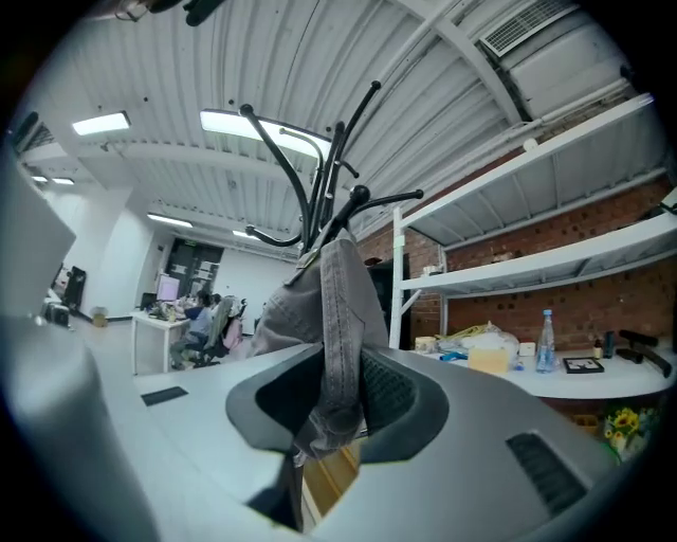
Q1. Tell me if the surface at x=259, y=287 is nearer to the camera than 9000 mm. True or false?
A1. True.

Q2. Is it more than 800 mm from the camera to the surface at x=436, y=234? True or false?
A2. True.

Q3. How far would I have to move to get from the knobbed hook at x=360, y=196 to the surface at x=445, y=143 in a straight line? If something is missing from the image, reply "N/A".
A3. 1886 mm.

